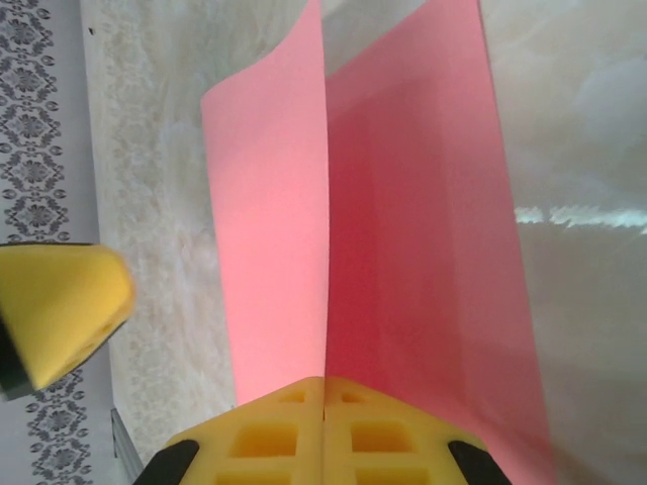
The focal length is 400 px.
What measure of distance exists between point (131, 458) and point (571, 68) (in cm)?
56.0

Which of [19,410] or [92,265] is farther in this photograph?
[19,410]

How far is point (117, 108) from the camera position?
382 millimetres

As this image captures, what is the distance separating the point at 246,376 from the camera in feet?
0.629

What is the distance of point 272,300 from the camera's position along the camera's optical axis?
0.546ft

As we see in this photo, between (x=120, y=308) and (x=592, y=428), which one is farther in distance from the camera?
(x=120, y=308)

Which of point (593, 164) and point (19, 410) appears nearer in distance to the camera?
point (593, 164)

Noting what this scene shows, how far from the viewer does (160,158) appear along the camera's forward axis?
28.0cm

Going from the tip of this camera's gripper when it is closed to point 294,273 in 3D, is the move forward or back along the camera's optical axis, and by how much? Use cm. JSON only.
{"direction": "forward", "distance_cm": 5.8}

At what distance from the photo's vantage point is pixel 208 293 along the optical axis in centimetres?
22.6

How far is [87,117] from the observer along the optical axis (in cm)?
54.0

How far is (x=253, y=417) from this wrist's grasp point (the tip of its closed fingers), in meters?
0.027

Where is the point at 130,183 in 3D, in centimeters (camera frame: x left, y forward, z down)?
(17.6, 36.1, -5.8)

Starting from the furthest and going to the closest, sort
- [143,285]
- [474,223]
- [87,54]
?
[87,54] → [143,285] → [474,223]

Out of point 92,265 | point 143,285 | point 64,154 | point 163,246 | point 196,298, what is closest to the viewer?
point 92,265

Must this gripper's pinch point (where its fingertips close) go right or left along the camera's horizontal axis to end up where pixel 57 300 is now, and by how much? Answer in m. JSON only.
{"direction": "left", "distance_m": 0.087}

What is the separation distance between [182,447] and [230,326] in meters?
0.144

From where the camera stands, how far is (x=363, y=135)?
0.117 m

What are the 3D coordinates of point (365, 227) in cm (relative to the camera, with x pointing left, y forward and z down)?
(-1.2, 11.8, -0.6)

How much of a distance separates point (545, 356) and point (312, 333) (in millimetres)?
82

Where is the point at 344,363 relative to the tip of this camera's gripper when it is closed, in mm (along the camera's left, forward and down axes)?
(-6, 37, 3)

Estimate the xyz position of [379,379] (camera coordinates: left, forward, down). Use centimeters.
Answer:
(-1.7, 11.8, 3.9)

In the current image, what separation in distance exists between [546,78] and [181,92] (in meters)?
0.213

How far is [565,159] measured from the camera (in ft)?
0.243

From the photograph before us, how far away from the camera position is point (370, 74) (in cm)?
11.2

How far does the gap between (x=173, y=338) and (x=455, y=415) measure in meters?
0.241
